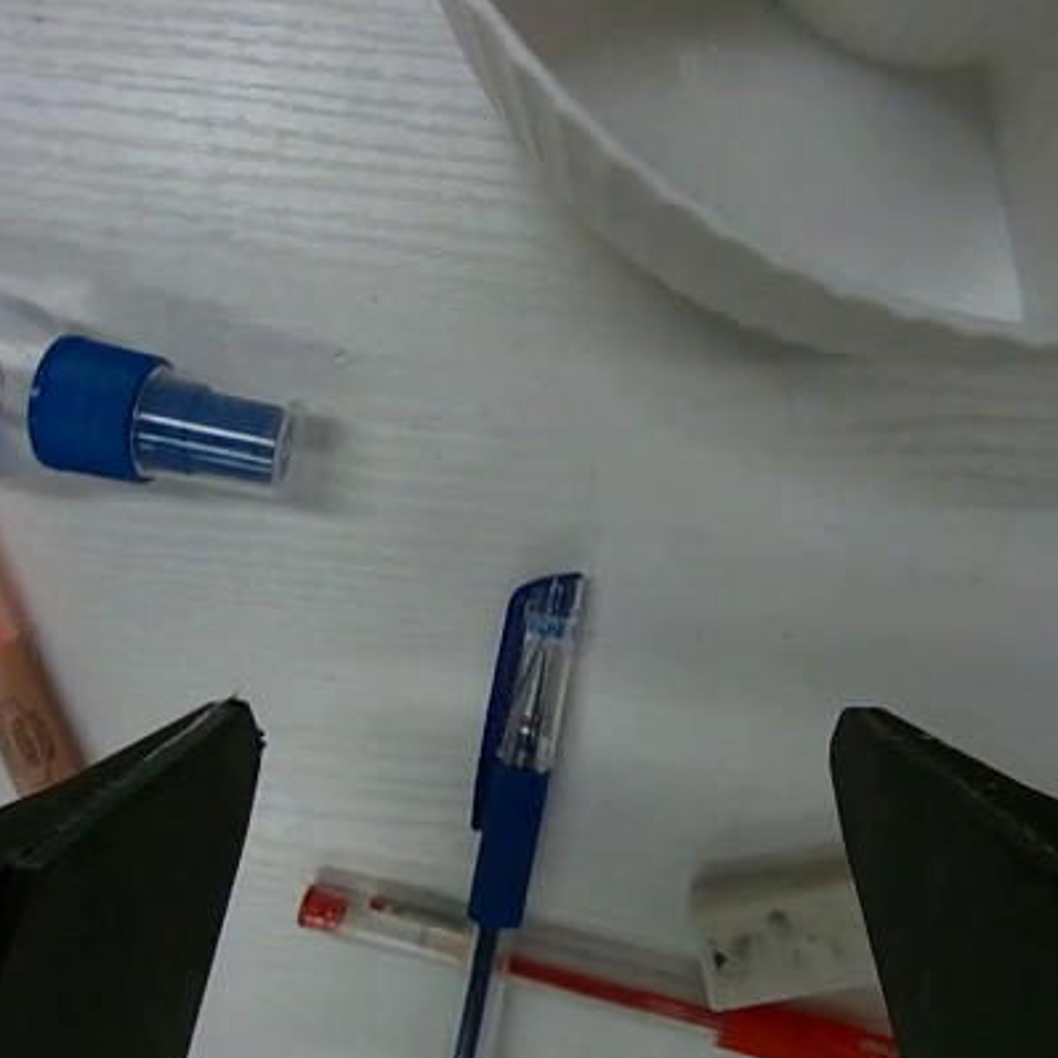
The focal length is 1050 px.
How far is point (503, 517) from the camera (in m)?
0.190
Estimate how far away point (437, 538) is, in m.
0.191
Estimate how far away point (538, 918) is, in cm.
20.3
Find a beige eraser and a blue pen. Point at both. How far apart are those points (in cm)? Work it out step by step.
Beige eraser: at (780, 934), depth ≈ 19.2 cm
Blue pen: at (532, 668), depth ≈ 19.0 cm
Offset in the image plane ≈ 6.7 cm
Depth offset = 19.2 - 19.0 = 0.2 cm
Total distance = sqrt(offset in the image plane^2 + depth offset^2) = sqrt(6.7^2 + 0.2^2) = 6.7 cm
